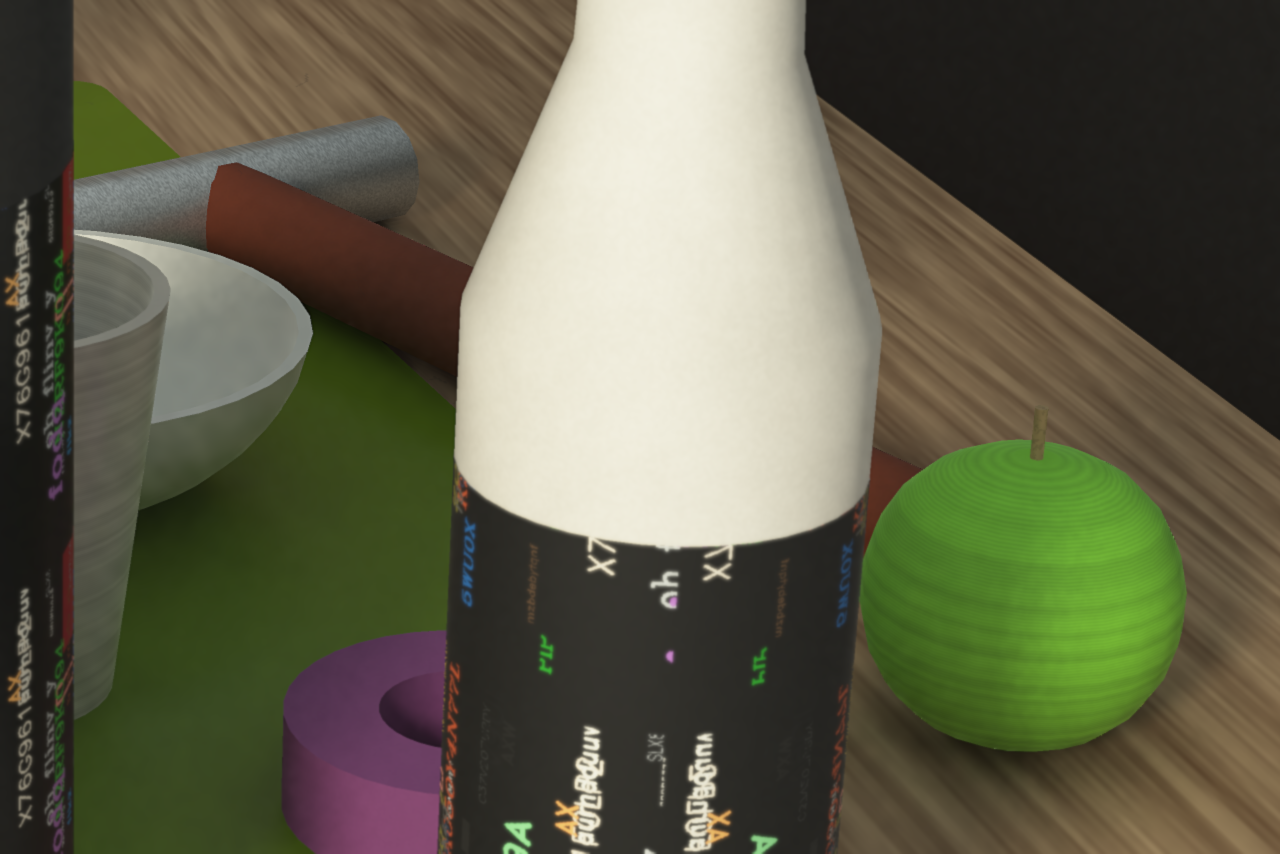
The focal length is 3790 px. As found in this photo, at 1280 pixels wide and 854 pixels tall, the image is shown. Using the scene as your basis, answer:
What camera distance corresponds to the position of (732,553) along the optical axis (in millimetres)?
522

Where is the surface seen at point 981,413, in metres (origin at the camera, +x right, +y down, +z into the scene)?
(0.079, -0.003, 0.882)

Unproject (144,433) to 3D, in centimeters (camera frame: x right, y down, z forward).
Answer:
(-9.1, 0.1, 69.9)

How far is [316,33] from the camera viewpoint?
1.134 m

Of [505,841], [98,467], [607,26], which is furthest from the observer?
[98,467]

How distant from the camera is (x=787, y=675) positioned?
53.5 cm

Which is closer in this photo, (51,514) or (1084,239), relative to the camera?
(51,514)

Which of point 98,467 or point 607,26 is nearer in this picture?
point 607,26

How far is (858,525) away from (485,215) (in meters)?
0.461

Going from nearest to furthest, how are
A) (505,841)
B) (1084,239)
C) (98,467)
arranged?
(505,841) → (98,467) → (1084,239)

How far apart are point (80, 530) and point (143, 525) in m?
0.105

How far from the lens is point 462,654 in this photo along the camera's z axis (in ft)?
1.789

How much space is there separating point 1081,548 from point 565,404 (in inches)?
7.89

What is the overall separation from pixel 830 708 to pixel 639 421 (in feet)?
0.196

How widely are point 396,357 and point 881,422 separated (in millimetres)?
116

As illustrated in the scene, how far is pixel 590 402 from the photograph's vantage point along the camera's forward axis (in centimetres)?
51.4

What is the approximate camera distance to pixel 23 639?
1.771 feet

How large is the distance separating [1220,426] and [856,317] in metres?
0.372

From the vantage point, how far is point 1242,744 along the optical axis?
2.397 feet

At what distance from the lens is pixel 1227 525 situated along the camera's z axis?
2.720ft

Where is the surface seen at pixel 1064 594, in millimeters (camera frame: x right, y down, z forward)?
(77, 31, 690)

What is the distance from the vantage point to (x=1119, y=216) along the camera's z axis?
1308 mm
